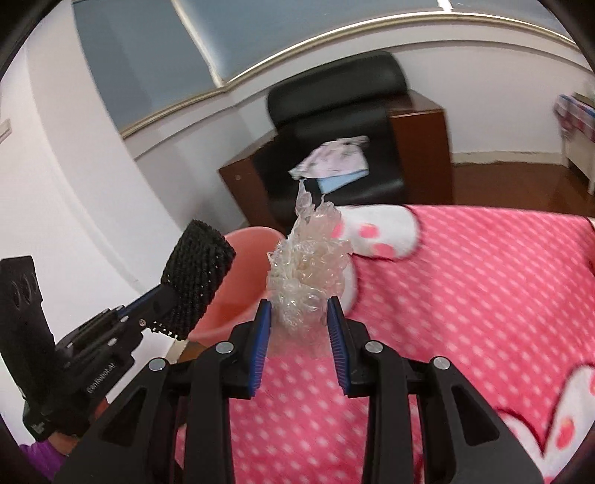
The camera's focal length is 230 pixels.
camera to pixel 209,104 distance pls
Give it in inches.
46.9 inches.

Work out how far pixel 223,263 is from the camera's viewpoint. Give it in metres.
0.153 metres.

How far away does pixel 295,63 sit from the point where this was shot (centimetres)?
105.1 centimetres.

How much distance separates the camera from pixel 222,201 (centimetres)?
137.0 centimetres.

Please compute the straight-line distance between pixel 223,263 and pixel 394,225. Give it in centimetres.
23.8 centimetres.

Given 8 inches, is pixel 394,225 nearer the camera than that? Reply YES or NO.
NO.

